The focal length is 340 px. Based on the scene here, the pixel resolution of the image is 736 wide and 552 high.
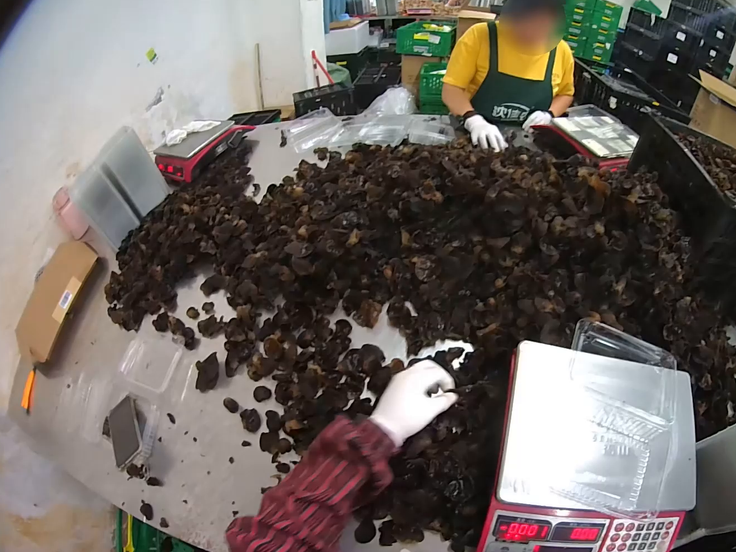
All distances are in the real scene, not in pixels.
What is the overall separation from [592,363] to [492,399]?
0.155m

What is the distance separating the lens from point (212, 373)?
0.560 m

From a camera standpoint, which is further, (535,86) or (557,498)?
(535,86)

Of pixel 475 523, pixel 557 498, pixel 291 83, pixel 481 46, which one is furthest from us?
pixel 291 83

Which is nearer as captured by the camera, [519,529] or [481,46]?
[519,529]

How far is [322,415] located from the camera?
48.6cm

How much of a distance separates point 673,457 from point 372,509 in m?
0.425

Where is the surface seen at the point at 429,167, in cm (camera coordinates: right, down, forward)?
(11.1, -21.4, 64.3)

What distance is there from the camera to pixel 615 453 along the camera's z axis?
0.970 ft

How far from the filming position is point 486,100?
1.013 metres

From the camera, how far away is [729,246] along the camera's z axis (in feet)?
1.263

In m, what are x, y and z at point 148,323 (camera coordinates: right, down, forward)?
(-0.529, 0.089, 0.681)

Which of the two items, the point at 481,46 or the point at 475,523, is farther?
the point at 481,46

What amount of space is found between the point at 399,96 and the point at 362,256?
2257 mm

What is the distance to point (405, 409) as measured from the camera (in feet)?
1.220

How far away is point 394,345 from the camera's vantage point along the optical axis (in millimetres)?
567

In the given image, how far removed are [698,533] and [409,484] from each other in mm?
504

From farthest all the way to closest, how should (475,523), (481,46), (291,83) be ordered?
(291,83), (481,46), (475,523)

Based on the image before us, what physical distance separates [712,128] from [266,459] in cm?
281.5

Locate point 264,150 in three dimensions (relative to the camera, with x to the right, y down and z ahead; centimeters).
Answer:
(-38.5, -44.1, 112.6)

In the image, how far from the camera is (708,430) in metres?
0.319

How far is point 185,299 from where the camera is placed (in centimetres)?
73.4

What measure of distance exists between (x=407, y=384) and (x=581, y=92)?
1486 mm
